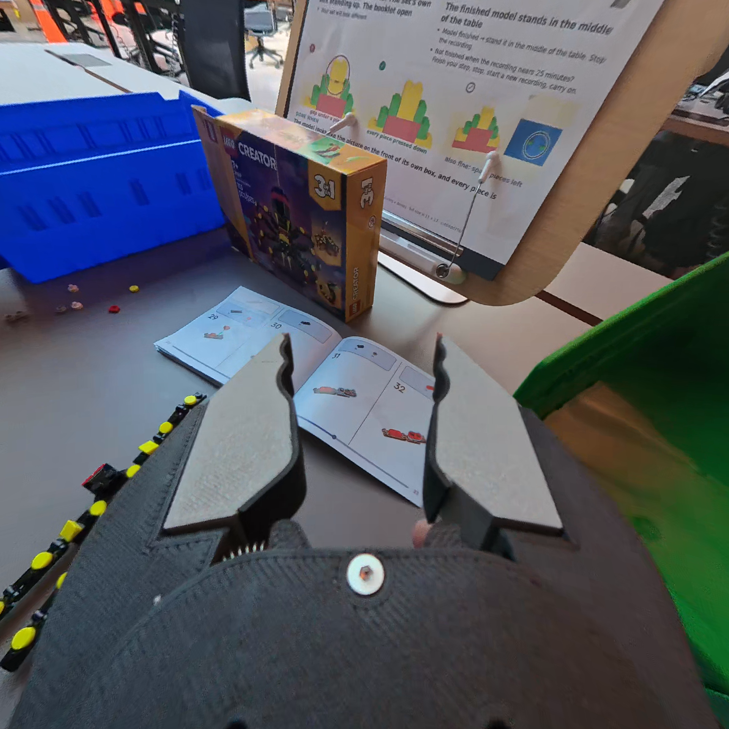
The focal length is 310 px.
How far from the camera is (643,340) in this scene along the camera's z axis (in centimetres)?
27.6

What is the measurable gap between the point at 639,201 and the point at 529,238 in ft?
6.521

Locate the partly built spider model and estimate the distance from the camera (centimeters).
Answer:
[98, 485], 18.4 centimeters

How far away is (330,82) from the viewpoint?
0.975 ft

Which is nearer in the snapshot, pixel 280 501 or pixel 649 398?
pixel 280 501

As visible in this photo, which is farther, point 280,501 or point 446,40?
point 446,40

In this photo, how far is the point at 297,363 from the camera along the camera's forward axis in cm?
26.9

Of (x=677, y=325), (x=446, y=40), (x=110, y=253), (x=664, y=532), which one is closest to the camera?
(x=664, y=532)

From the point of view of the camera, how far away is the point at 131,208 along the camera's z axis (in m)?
0.329

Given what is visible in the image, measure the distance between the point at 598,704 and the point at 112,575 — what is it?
0.244 feet

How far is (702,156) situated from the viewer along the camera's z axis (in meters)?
1.074

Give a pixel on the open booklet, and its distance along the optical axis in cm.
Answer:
(339, 390), 24.4 cm

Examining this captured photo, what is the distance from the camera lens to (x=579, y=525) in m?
0.061

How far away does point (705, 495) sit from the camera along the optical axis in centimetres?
22.6

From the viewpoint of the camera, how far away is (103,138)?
0.418 meters

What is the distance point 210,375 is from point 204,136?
0.750 feet

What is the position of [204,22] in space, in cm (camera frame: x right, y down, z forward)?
(-61.4, -131.2, 117.5)

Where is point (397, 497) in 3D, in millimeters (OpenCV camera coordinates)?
(23, 92, 212)

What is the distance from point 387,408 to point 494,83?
0.845 ft
